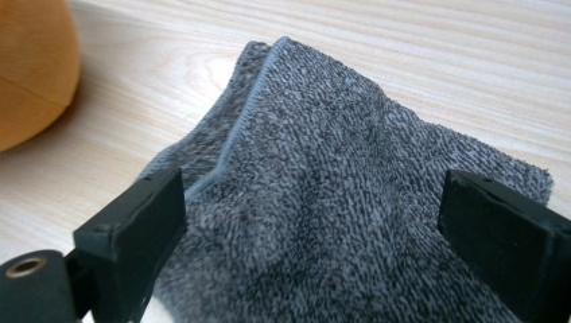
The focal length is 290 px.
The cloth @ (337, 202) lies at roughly 10.8 centimeters from the camera.
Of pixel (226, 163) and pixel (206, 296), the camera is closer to pixel (206, 296).
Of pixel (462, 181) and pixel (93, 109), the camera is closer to pixel (462, 181).
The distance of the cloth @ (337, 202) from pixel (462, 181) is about 4.2 centimeters.
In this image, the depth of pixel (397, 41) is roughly 17.4 centimeters.
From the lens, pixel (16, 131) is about 13.6 centimeters away.
